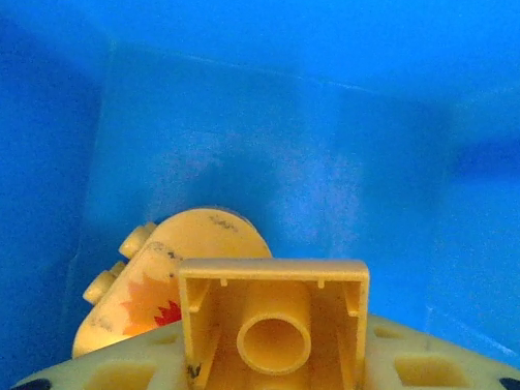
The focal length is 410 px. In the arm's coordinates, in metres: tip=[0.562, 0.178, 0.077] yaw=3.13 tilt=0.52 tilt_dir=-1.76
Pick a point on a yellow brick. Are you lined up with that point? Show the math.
Yellow brick: at (274, 333)
Going straight down, the gripper lands at: (274, 336)
Error right in the image ≈ -0.002 m
Error up in the image ≈ 0.006 m
Image right, in the arm's axes = (cos(yaw), sin(yaw)) = (cos(3.13), sin(3.13)) = (-1.000, 0.012)
Image up, in the arm's axes = (-sin(yaw), cos(yaw)) = (-0.012, -1.000)
Move = error right × image right + error up × image up = -0.002 × (-1.000, 0.012) + 0.006 × (-0.012, -1.000) = (0.002, -0.006) m
New position = tip + move = (0.562, 0.178) + (0.002, -0.006) = (0.564, 0.172) m
Length of the move = √(0.002² + (-0.006)²) = 0.006 m
Lined up (within 0.02 m)? 0.006 < 0.02, so yes
